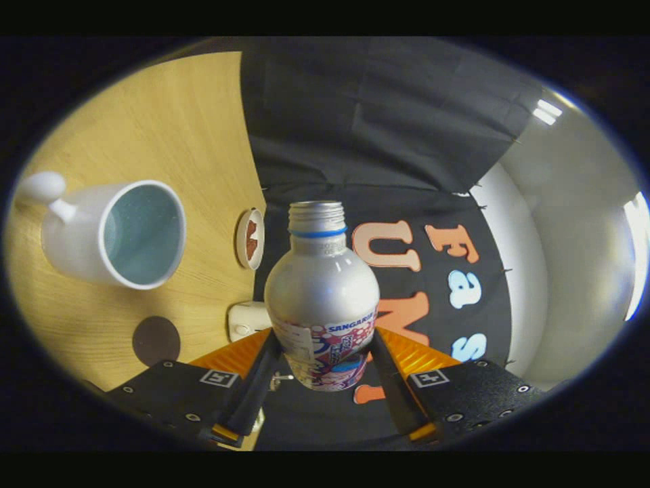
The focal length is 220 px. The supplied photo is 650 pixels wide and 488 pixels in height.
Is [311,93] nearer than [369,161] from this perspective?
Yes

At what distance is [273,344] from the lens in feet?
0.40

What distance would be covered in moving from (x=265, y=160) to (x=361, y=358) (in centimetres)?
89.3

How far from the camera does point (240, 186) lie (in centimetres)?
55.3

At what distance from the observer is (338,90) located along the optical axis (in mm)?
549

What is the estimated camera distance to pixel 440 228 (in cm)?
94.3

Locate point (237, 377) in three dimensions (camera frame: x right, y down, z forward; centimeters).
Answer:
(-3.7, 6.6, 7.3)

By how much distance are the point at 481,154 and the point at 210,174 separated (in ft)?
3.46

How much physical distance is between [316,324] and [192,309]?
319mm

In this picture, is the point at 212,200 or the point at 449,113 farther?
the point at 449,113

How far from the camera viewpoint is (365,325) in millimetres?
109

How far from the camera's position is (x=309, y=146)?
0.78 metres

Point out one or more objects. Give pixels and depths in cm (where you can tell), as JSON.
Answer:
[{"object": "cup", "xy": [111, 234]}, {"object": "round coaster", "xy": [156, 340], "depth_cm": 19.4}, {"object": "table", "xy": [165, 122], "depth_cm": 18.7}, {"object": "bottle", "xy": [322, 298], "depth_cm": 9.8}]

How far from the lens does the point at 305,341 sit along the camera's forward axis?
105mm

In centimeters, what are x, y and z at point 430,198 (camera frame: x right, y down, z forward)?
(52.6, -26.1, 99.5)

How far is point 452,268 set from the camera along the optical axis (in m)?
0.85

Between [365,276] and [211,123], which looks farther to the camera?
[211,123]

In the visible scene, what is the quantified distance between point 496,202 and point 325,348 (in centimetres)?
164.4
